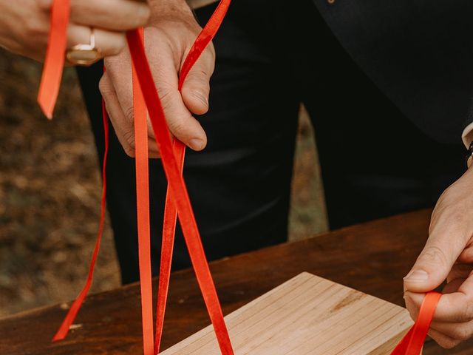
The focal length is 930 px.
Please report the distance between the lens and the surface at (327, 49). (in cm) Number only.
105.7

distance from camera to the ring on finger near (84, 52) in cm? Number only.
61.5

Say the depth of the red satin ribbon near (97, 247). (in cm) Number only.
88.6

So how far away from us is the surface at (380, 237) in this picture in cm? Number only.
104.2

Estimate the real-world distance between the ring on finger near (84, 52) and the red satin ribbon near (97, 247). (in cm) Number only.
31.1

